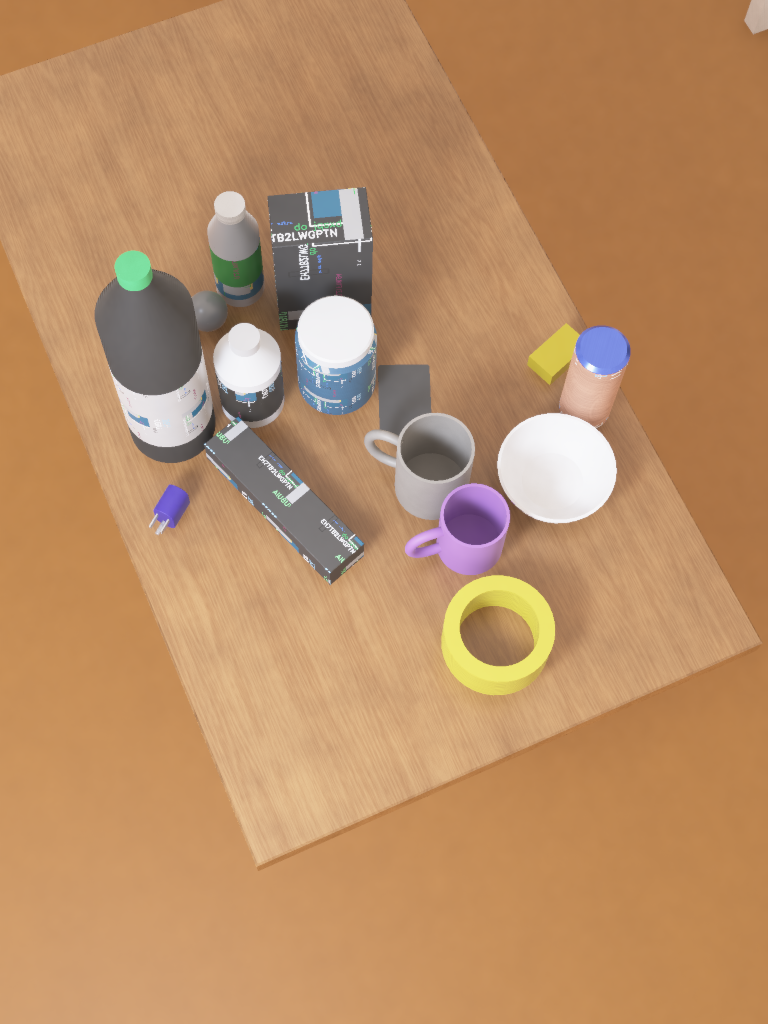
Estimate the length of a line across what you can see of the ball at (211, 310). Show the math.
Real span ≈ 4.1 cm
Edge pixels: (207, 290), (215, 329)
Span in pixels = √((215 − 207)² + (329 − 290)²) = 40 px
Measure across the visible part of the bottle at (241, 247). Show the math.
Real span ≈ 5.0 cm
Edge pixels: (211, 252), (260, 245)
Span in pixels = √((260 − 211)² + (252 − 245)²) = 49 px
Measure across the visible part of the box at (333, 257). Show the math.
Real span ≈ 9.6 cm
Edge pixels: (273, 263), (372, 254)
Span in pixels = √((372 − 273)² + (263 − 254)²) = 99 px
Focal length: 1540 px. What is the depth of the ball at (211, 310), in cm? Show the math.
Distance from the camera = focal length × real span / span in pixels = 1540 × 4.1 / 40 = 157.8 cm
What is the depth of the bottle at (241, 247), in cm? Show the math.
Distance from the camera = focal length × real span / span in pixels = 1540 × 5.0 / 49 = 157.1 cm
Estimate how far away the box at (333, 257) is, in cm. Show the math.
Distance from the camera = focal length × real span / span in pixels = 1540 × 9.6 / 99 = 149.3 cm
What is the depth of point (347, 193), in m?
1.491
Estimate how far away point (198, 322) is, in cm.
158.7
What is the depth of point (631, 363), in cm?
237.8
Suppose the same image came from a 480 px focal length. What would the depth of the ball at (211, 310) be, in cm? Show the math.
Distance from the camera = focal length × real span / span in pixels = 480 × 4.1 / 40 = 49.2 cm
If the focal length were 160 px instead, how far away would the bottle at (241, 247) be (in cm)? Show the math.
Distance from the camera = focal length × real span / span in pixels = 160 × 5.0 / 49 = 16.3 cm
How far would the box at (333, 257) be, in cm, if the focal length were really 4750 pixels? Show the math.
Distance from the camera = focal length × real span / span in pixels = 4750 × 9.6 / 99 = 460.6 cm
